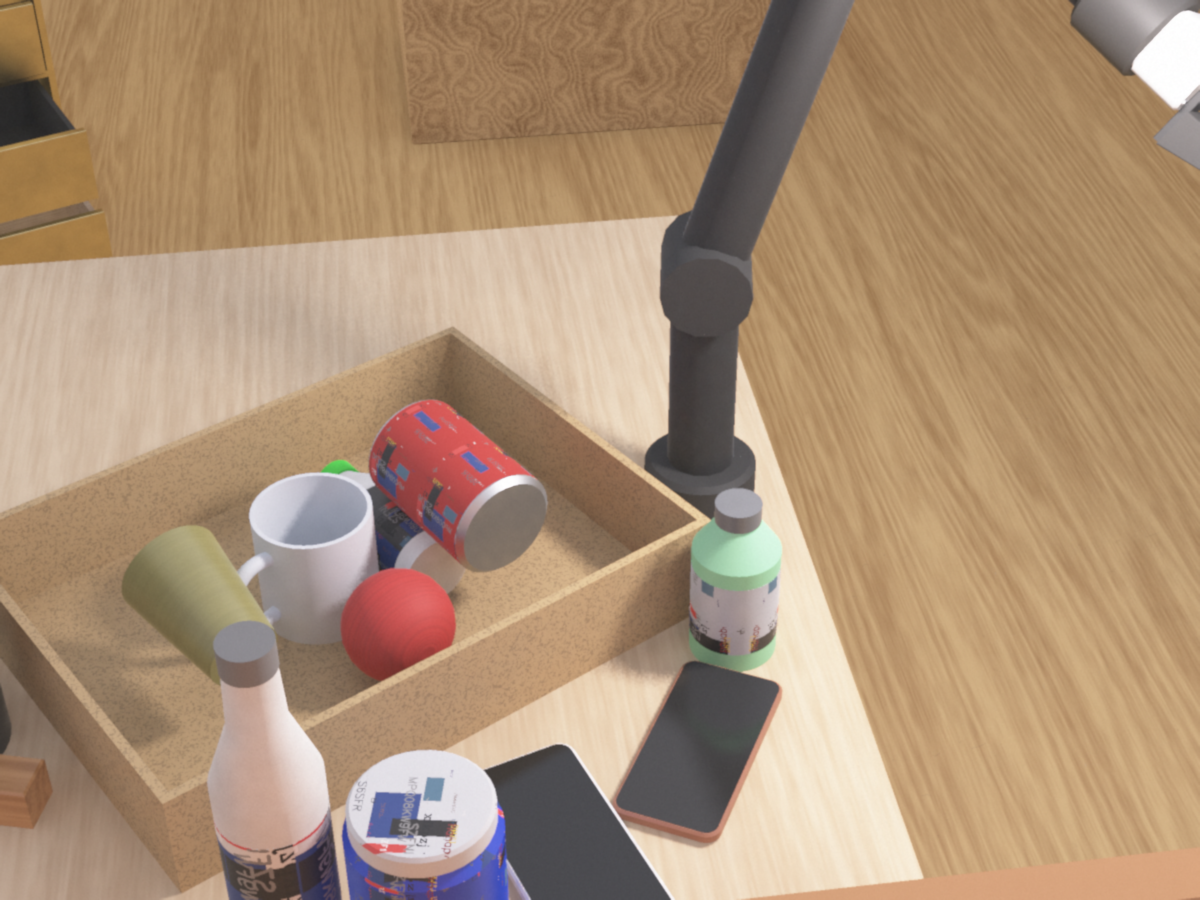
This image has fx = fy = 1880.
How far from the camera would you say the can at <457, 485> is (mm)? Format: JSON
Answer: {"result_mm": 1202}
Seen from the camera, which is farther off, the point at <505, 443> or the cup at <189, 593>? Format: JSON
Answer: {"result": "point at <505, 443>"}
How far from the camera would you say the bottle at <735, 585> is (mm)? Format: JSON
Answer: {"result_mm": 1182}
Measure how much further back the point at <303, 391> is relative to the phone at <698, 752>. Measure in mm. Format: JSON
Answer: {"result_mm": 198}
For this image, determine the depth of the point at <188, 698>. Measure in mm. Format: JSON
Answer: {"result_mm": 1206}
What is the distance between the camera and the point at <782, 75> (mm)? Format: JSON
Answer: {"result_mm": 1151}
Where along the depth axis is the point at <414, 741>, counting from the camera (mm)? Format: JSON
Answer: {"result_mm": 1149}
